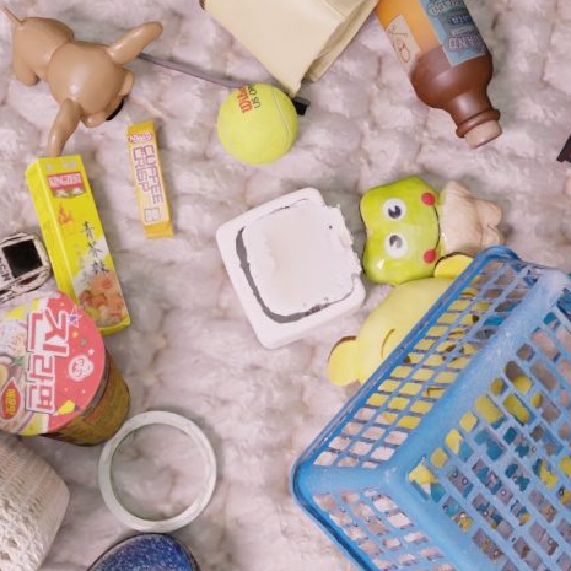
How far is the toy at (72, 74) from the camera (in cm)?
90.2
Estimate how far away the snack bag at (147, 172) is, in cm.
92.5
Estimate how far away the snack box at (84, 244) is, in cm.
90.4
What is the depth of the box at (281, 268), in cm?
87.9
